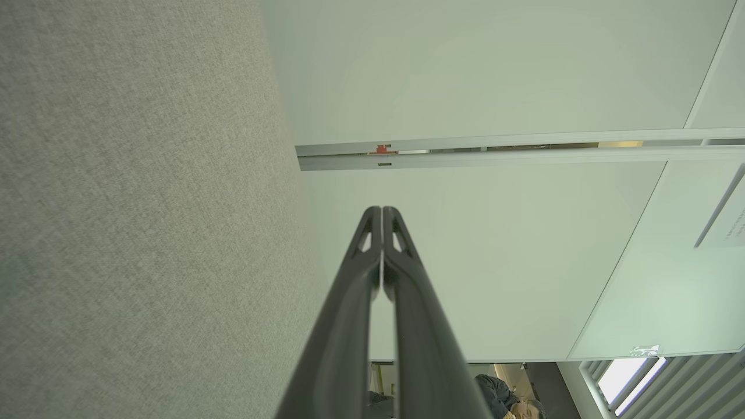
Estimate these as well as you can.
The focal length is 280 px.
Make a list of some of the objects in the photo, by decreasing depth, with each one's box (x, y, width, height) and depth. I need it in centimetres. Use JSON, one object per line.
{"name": "white cabinet", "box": [301, 162, 363, 200], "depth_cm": 91.6}
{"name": "white cabinet", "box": [262, 0, 473, 145], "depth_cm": 63.9}
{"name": "gray fabric partition", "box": [0, 0, 327, 418], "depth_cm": 16.9}

